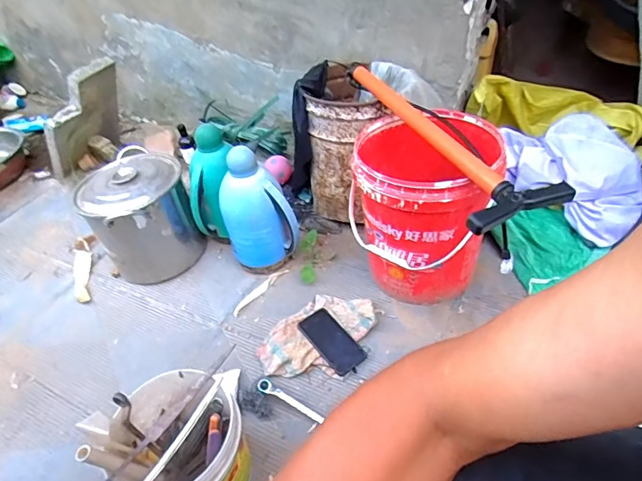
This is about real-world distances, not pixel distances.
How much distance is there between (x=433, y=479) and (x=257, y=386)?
25.68 inches

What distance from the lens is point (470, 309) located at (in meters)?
1.020

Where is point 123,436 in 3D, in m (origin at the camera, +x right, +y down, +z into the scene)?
(-0.316, 0.315, 0.699)

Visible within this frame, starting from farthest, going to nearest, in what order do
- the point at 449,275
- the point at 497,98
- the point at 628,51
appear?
the point at 628,51 → the point at 497,98 → the point at 449,275

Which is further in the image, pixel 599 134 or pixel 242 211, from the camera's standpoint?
pixel 599 134

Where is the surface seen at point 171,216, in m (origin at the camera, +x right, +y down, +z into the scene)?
(-0.406, -0.065, 1.179)

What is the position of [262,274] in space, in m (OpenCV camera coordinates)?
(-0.157, 0.093, 1.178)

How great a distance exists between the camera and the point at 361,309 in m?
1.023

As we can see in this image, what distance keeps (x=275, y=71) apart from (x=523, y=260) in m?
1.128

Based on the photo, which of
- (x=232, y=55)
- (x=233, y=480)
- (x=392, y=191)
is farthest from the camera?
(x=232, y=55)

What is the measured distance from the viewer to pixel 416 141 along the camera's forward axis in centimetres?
103.5

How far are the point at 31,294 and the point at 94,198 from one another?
1.280 ft

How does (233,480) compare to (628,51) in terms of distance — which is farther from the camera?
(628,51)

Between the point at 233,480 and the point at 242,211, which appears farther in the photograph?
the point at 242,211

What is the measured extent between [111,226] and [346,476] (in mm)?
957

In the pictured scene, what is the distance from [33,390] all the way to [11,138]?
4.412 feet

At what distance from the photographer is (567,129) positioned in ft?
4.220

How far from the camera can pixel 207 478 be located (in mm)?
642

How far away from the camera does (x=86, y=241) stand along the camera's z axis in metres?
1.381

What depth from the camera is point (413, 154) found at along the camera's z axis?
1.059 meters

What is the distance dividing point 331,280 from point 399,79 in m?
0.652

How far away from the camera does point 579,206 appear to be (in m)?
1.106

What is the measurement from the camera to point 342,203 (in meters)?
1.268
